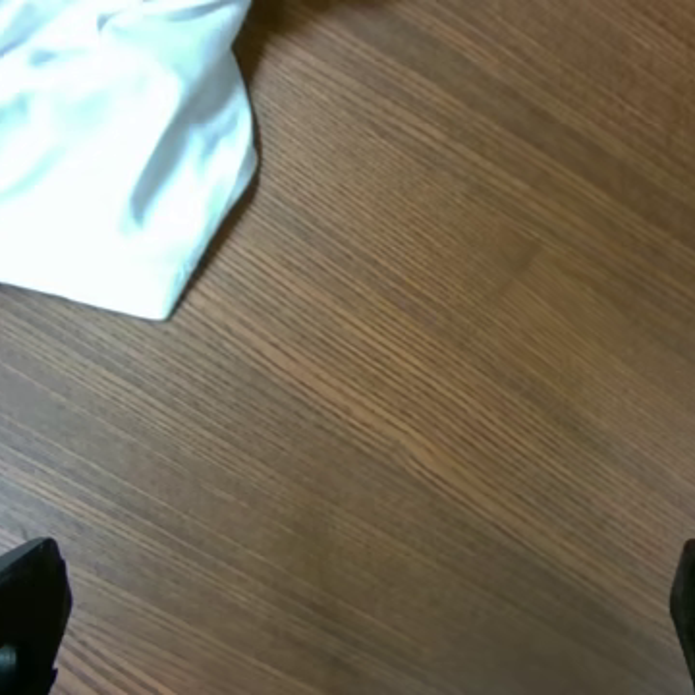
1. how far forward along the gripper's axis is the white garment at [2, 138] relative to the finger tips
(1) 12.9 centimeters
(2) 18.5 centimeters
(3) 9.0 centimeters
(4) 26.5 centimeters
(1) 12.9 centimeters
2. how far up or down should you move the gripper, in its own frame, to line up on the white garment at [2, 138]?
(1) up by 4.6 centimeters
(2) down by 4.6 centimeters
(1) up by 4.6 centimeters
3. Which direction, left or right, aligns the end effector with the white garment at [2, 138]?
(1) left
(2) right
(1) left
